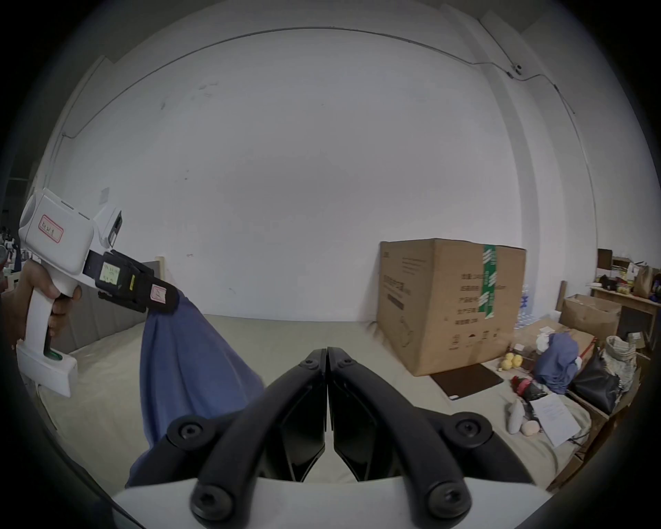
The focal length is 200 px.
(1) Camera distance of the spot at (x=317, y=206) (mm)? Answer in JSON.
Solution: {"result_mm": 1124}
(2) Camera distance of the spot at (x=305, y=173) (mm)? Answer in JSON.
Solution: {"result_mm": 1100}
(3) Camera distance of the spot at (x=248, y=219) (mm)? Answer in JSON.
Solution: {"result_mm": 1107}
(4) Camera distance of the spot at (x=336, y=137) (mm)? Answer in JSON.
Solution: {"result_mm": 1086}
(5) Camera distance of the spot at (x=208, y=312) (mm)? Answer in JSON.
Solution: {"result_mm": 1143}
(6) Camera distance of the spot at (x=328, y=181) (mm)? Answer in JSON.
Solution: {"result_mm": 1112}
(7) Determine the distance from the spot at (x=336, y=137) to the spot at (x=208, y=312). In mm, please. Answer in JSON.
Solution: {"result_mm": 1426}
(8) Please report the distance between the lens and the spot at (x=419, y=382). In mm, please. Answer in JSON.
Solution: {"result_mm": 560}
